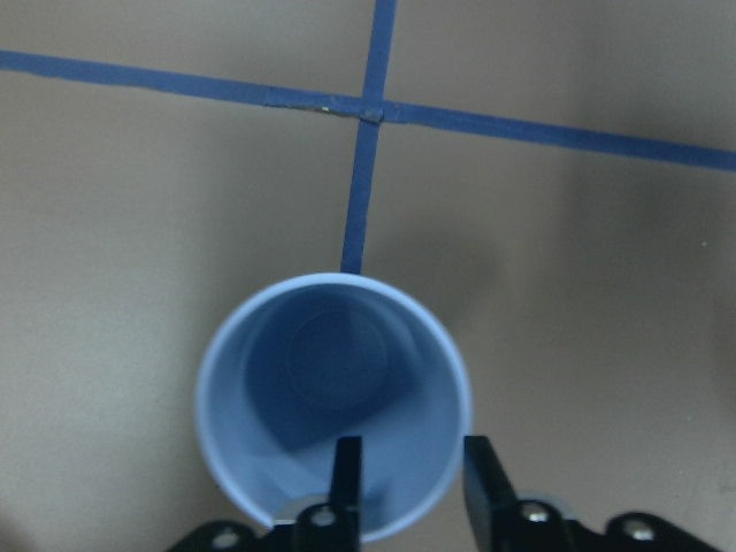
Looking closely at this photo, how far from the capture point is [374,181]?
0.28 metres

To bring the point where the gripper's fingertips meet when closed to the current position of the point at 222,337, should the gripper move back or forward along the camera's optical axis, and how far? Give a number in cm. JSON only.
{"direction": "forward", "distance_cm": 3.2}

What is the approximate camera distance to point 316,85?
0.915ft

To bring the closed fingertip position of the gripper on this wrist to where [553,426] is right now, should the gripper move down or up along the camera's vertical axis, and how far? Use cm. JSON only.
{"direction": "down", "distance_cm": 2.5}

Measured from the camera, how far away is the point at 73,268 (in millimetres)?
277

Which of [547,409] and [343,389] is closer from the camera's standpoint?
[343,389]

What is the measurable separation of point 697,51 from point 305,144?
21.9 cm

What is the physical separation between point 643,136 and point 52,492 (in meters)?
0.37

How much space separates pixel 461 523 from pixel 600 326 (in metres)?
0.14

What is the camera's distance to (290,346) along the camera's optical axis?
27.1 cm

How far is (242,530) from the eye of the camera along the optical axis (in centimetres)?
10.7

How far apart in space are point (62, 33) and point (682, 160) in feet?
1.09

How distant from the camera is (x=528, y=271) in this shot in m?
0.29

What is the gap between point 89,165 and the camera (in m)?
0.28

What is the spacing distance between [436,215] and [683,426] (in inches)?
7.29

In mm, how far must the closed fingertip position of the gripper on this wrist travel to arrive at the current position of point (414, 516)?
37

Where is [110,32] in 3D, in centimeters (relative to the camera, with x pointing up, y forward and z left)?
(12.5, 27.2, 13.3)

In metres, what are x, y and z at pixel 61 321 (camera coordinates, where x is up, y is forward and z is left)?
(-0.023, 0.278, 0.162)

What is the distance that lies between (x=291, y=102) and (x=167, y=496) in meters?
0.22

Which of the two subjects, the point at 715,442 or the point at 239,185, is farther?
the point at 715,442

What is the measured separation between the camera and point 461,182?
285 millimetres

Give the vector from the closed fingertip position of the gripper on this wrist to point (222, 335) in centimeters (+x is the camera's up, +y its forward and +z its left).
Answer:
(3.7, 3.2, 6.6)

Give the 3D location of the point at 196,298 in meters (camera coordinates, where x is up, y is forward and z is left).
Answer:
(-0.011, 0.281, 0.092)

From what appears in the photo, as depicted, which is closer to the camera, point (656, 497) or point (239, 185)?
point (239, 185)

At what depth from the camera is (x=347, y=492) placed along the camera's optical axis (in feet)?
0.41
